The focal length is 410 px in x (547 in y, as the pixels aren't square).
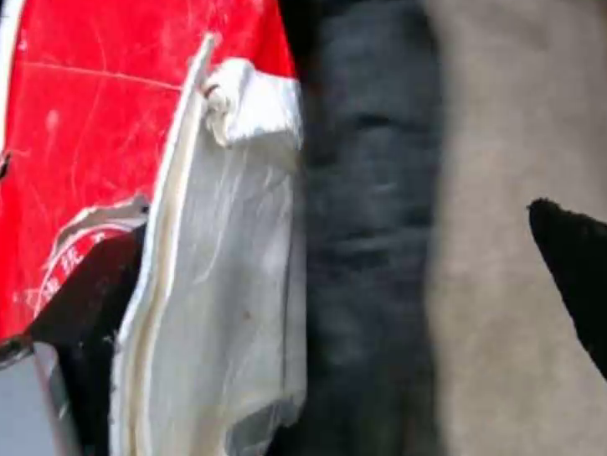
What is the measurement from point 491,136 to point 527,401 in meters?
0.305

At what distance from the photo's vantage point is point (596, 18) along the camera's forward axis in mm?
819

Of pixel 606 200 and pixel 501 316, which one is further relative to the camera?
pixel 606 200

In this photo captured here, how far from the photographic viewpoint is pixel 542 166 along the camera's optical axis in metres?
0.667

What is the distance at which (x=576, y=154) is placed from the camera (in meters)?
0.714

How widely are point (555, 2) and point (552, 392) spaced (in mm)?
565

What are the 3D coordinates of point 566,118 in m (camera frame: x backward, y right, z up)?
(-0.718, 0.491, 0.153)

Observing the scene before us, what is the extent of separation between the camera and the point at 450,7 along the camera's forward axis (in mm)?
631

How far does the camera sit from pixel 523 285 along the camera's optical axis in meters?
0.603

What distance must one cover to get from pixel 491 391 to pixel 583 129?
1.509 ft

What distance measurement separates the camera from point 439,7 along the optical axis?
2.025ft

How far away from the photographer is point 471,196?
586 mm

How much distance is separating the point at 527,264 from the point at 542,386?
13.8cm

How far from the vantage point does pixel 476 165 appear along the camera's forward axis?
1.972 ft

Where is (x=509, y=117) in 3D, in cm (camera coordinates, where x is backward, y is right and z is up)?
(-65.1, 34.4, 13.8)

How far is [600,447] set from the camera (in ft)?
2.025

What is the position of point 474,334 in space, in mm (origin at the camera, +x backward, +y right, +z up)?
(-547, 236, -110)

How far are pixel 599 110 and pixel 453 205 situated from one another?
46.0 centimetres

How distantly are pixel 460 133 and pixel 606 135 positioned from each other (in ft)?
1.347
